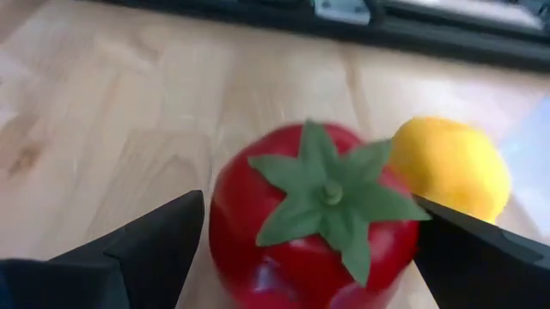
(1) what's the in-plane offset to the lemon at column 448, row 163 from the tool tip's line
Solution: 2.4 inches to the right, 0.5 inches up.
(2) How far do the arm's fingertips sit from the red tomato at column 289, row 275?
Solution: 1.7 inches.
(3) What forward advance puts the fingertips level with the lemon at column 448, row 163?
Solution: 0.5 inches.
